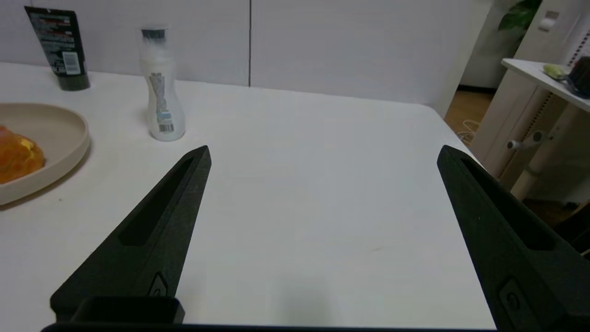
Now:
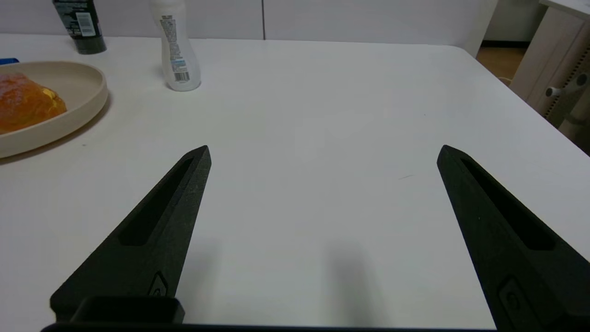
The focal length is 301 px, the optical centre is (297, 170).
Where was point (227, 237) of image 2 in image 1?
[203, 314]
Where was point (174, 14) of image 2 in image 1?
[163, 72]
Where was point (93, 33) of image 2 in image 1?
[78, 71]
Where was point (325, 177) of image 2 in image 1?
[301, 246]
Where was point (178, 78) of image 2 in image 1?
[162, 129]
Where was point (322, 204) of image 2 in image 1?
[297, 277]
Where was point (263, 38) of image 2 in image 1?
[249, 85]
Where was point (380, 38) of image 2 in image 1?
[359, 93]
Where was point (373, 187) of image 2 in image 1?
[346, 260]
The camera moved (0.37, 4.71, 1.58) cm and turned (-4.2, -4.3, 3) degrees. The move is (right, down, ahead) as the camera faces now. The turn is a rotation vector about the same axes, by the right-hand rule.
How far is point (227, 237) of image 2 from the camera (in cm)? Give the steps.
Match in image 1: (203, 314)
Lens distortion: small
Corrected for the turn = (203, 314) rotated by (4.2, 4.3, -3) degrees = (236, 289)
Parallax in y = 289 - 237 = 52 px
Pixels from centre = 289 - 170 = 119 px
Depth = (focal length * move down - pixels from centre * move ahead) / parallax = (301 * 4.71 - 119 * 1.58) / 52 = (1417.71 - 188.02) / 52 = 1229.69 / 52 = 23.6 cm
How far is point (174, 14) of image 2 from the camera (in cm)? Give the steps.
Match in image 1: (163, 72)
Lens distortion: small
Corrected for the turn = (163, 72) rotated by (4.2, 4.3, -3) degrees = (181, 57)
Parallax in y = 57 - 14 = 43 px
Pixels from centre = 57 - 170 = -113 px
Depth = (focal length * move down - pixels from centre * move ahead) / parallax = (301 * 4.71 - (-113) * 1.58) / 43 = (1417.71 - (-178.54)) / 43 = 1596.25 / 43 = 37.1 cm
